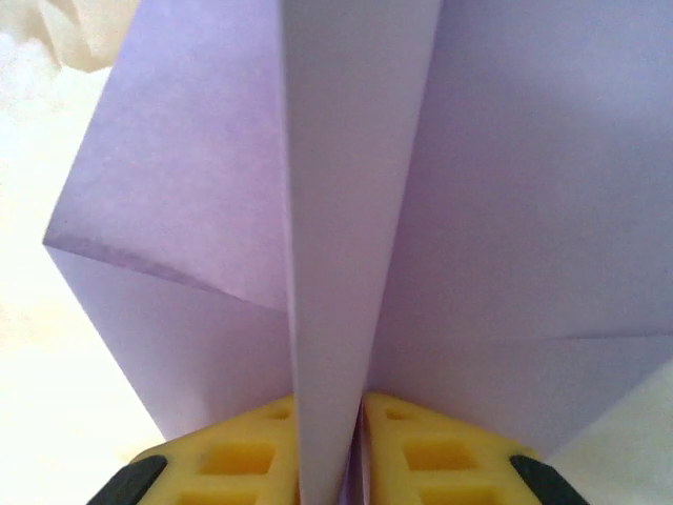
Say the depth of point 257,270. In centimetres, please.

9.2

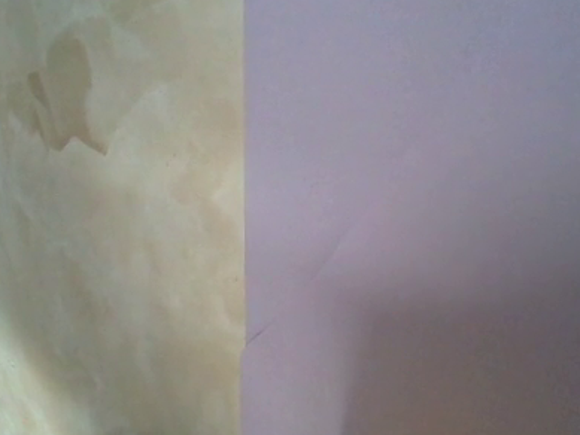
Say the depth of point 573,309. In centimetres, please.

5.8

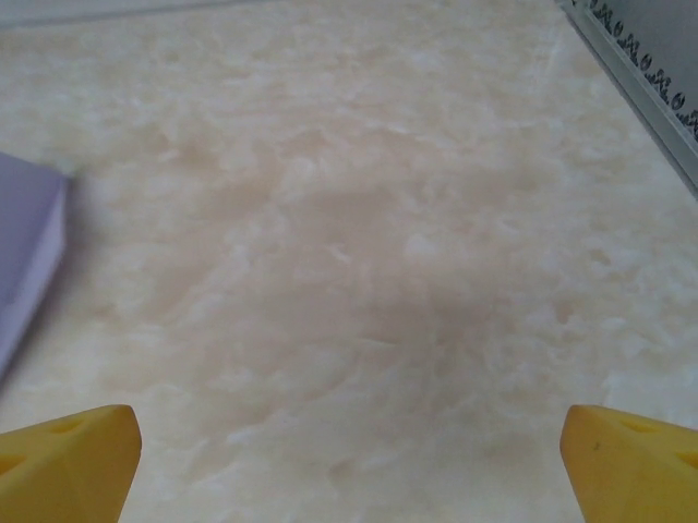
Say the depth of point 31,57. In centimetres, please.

40.4

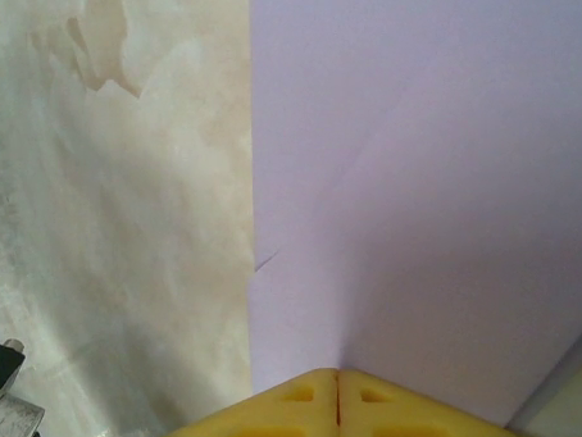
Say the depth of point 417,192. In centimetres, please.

7.1

